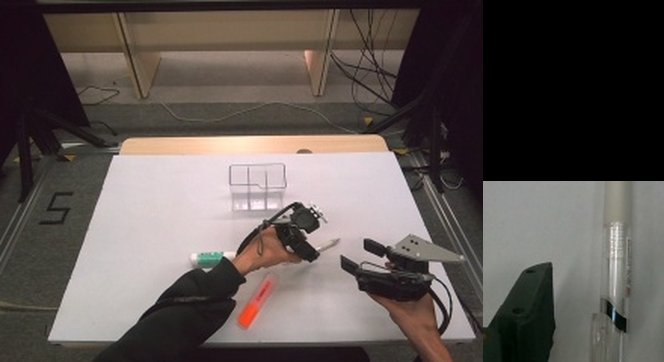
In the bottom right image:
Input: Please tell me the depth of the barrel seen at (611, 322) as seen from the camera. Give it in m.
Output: 0.117 m
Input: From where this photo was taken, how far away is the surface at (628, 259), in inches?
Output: 4.9 in
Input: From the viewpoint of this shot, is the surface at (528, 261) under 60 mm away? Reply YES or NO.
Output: NO
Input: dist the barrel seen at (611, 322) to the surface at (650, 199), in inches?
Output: 2.3 in
